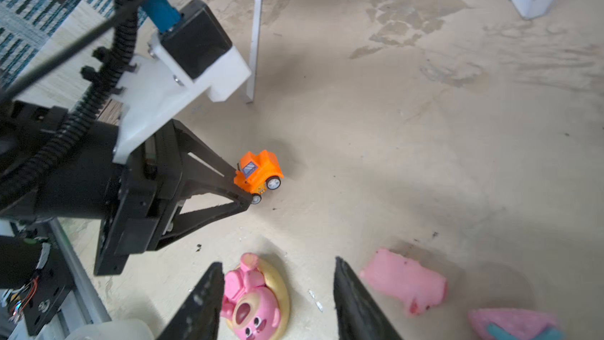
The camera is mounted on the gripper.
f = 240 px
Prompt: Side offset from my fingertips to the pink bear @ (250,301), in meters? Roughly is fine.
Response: Left: 0.02 meters.

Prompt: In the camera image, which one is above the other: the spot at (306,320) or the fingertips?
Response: The fingertips.

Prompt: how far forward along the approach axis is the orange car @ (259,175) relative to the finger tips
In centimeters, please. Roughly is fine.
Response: 11 centimeters.

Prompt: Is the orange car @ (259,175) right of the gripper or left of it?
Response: Left.

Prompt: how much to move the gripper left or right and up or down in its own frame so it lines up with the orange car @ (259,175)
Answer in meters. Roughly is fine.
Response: Left: 0.01 meters / down: 0.03 meters.

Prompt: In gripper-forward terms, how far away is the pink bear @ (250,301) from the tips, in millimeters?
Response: 48 millimeters.

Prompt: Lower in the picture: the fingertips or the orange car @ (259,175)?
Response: The fingertips.

